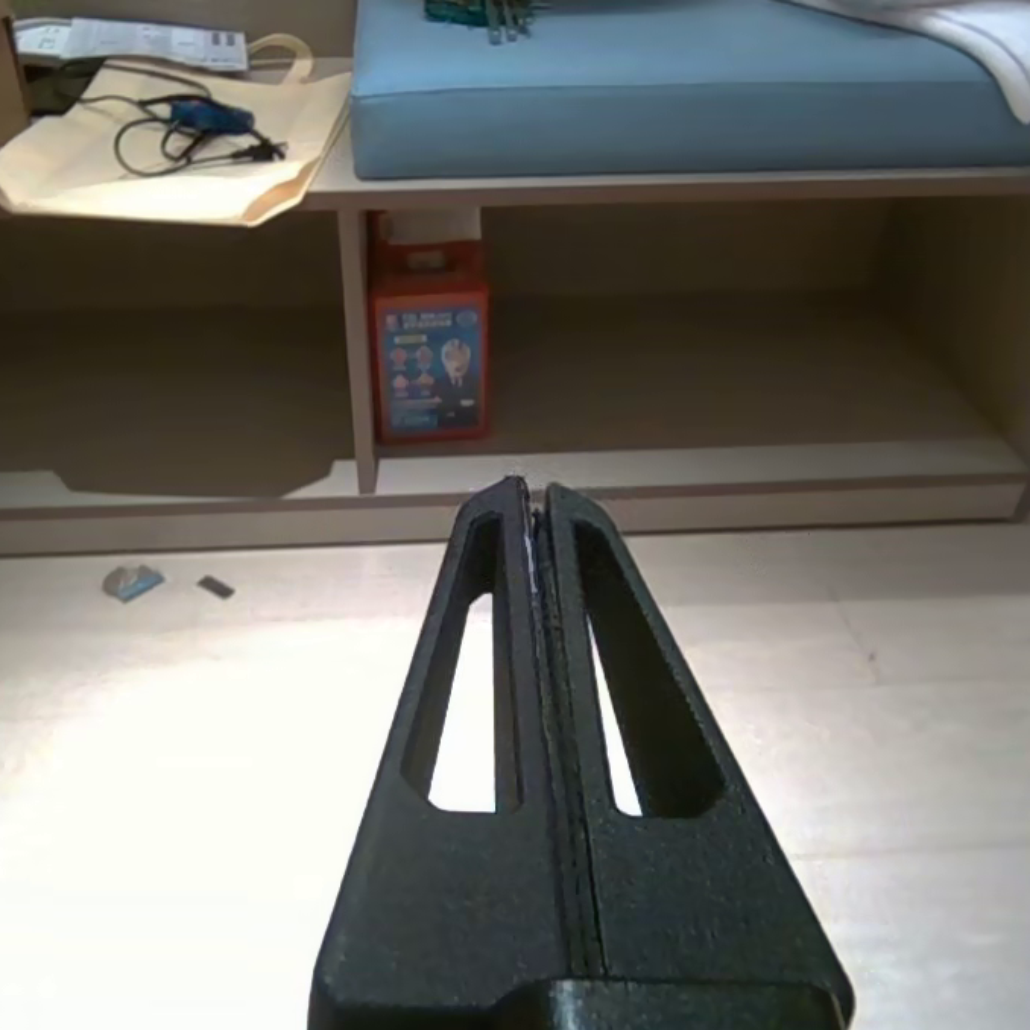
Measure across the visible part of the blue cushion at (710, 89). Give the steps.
Real size ≈ 58.8 cm
Endpoints: (353, 89), (998, 89)
Size in pixels = 998 − 353 = 645 px
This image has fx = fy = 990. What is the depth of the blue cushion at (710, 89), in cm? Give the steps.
Depth = focal length × real size ÷ size in pixels = 990 × 58.8 ÷ 645 = 90.3 cm
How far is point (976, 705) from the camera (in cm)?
96.5
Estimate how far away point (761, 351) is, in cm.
134.6
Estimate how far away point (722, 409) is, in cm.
124.2
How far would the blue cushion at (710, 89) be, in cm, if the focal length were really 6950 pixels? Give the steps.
Depth = focal length × real size ÷ size in pixels = 6950 × 58.8 ÷ 645 = 633.6 cm
